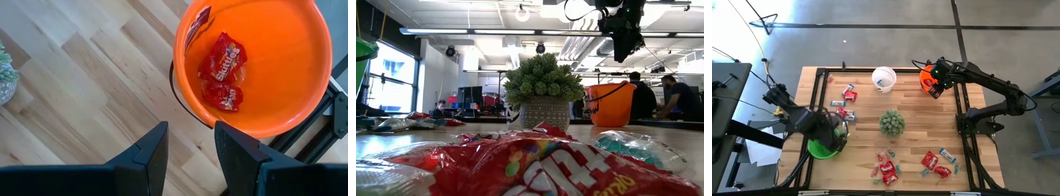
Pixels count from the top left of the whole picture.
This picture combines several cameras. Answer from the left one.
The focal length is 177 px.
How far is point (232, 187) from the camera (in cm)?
8.2
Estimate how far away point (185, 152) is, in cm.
31.1
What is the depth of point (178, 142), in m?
0.309
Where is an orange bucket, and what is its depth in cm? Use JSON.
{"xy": [304, 81], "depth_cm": 20.3}
